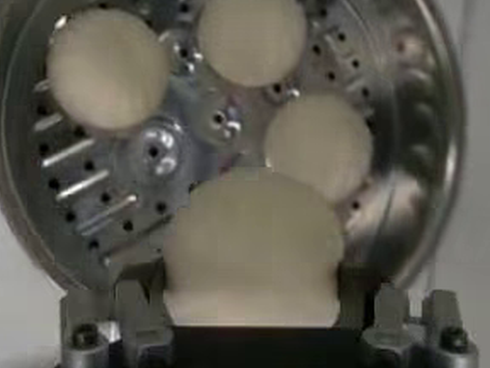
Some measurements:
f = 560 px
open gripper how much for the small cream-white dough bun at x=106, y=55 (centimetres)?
7.2
